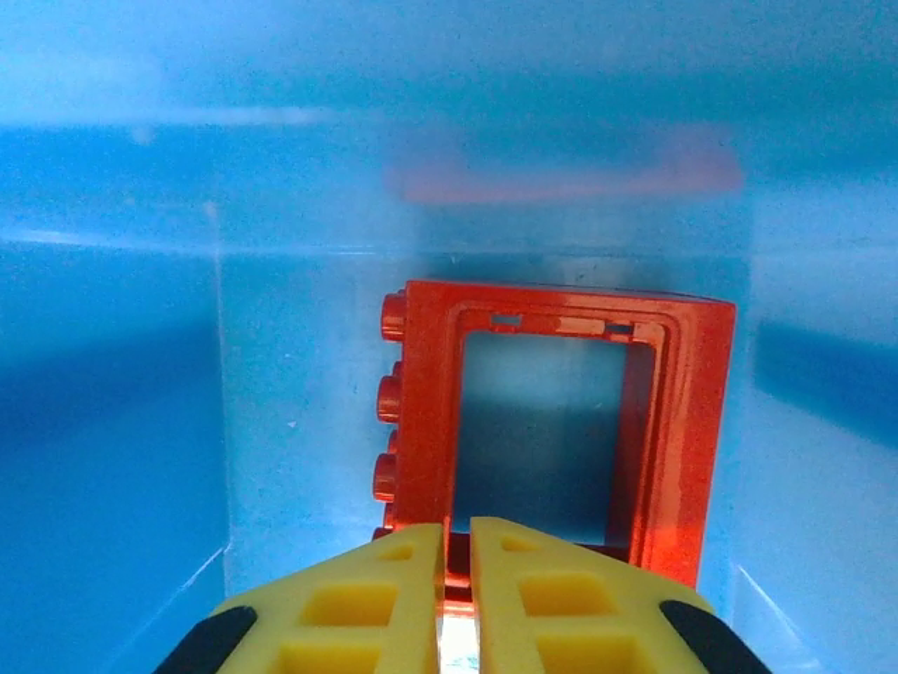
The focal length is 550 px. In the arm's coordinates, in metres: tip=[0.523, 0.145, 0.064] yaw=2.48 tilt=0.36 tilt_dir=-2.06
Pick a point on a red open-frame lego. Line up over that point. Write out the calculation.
Red open-frame lego: at (560, 421)
Where the gripper would land: (457, 545)
Offset right in the image ≈ 0.021 m
Offset up in the image ≈ 0.014 m
Image right, in the arm's axes = (cos(yaw), sin(yaw)) = (cos(2.48), sin(2.48)) = (-0.789, 0.614)
Image up, in the arm's axes = (-sin(yaw), cos(yaw)) = (-0.614, -0.789)
Move = offset right * image right + offset up * image up = 0.021 * (-0.789, 0.614) + 0.014 * (-0.614, -0.789) = (-0.025, 0.002) m
Target = tip + move = (0.523, 0.145) + (-0.025, 0.002) = (0.498, 0.147) m
Distance to move = sqrt((-0.025)^2 + 0.002^2) = 0.025 m
Lined up already (within 0.02 m)? 0.025 >= 0.02, so no
